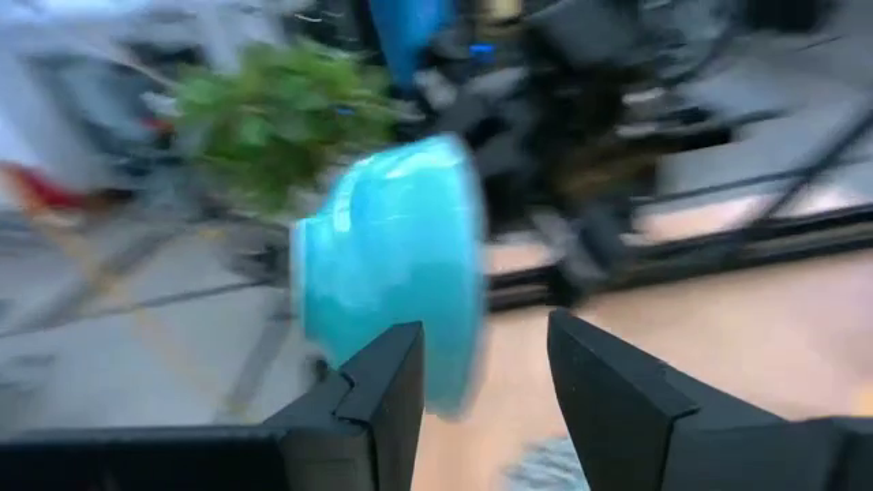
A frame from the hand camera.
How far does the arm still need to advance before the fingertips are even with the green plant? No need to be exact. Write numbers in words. Twelve inches.
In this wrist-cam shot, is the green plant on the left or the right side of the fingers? Left.
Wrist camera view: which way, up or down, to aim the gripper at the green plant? Up.
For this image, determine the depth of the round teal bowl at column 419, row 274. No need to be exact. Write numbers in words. Five inches.
